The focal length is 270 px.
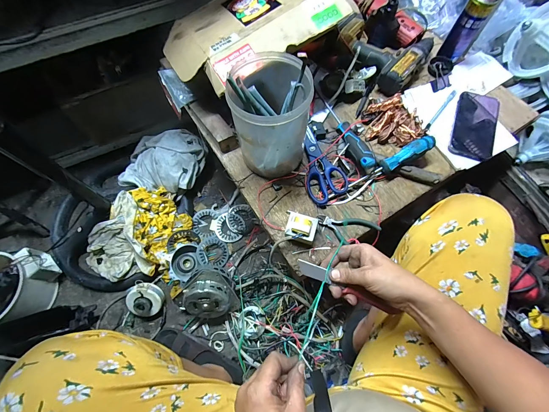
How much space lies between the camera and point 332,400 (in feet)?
1.19

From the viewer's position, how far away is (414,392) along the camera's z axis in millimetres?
383

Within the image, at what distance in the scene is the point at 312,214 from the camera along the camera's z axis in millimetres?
509

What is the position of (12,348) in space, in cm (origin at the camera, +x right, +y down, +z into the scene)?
(-63.6, 34.6, 64.6)

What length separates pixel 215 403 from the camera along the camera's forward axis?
38.5cm

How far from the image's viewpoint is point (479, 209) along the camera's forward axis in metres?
0.40

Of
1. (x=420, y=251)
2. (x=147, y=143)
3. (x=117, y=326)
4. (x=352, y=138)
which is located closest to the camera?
(x=420, y=251)

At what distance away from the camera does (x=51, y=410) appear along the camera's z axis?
0.952 ft

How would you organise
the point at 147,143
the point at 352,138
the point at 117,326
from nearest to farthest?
1. the point at 352,138
2. the point at 117,326
3. the point at 147,143

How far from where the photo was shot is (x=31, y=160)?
1.656ft

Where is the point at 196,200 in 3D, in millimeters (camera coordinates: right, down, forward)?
(-261, -19, 888)

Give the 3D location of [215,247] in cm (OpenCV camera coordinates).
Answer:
(-18.2, 12.8, 82.2)

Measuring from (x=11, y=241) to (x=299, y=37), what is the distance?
3.389 feet

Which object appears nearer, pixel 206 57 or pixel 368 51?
pixel 206 57

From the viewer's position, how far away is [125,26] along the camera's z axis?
63.3 centimetres

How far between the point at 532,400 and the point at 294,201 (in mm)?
398

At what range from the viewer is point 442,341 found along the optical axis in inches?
12.86

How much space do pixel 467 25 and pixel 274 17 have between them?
426mm

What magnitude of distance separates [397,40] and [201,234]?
2.422 feet

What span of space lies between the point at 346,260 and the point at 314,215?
0.470ft

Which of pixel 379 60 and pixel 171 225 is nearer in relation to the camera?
pixel 379 60

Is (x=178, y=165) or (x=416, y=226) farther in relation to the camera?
(x=178, y=165)

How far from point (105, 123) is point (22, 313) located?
58.3 centimetres
